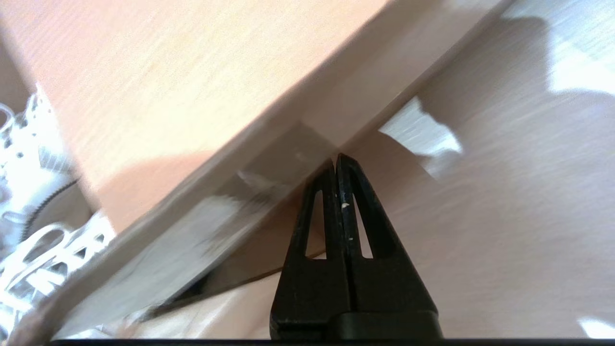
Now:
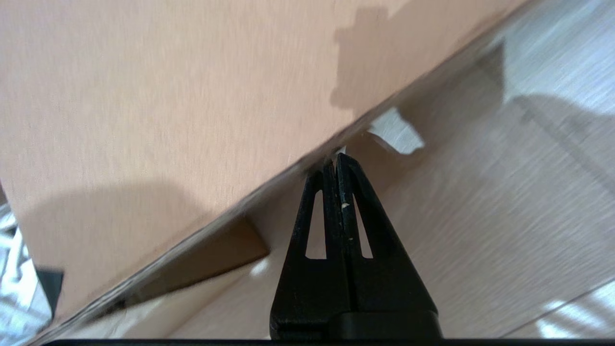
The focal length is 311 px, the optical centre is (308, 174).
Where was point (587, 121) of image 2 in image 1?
out of view
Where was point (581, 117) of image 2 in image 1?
out of view
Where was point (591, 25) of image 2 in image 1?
out of view
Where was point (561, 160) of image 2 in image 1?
out of view
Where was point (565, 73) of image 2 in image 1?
out of view
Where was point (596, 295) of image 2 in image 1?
out of view
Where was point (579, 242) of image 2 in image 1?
out of view
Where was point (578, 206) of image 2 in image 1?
out of view
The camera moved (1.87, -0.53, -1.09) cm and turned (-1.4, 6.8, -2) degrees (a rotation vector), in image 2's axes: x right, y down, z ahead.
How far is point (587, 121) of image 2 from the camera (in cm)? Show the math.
In image 1: out of view, so can't triangulate
Estimated depth ≈ 12.4 cm
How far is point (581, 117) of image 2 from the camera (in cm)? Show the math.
In image 1: out of view, so can't triangulate
Estimated depth ≈ 12.5 cm
